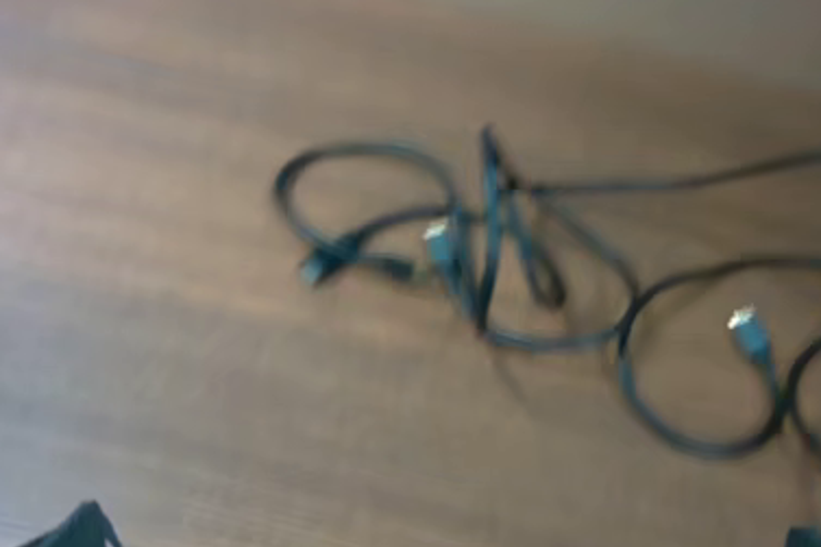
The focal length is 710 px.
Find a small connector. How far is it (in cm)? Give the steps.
Pixel: (745, 323)
Edge pixels: (736, 309), (766, 365)
Span in the image = √((766 - 736)² + (365 - 309)²) = 64 px
Real span ≈ 3.8 cm
Distance = focal length · real span / span in the image = 710 · 3.8 / 64 = 42.2 cm
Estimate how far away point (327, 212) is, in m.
0.413
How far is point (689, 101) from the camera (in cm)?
59.0
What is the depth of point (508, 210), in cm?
44.6
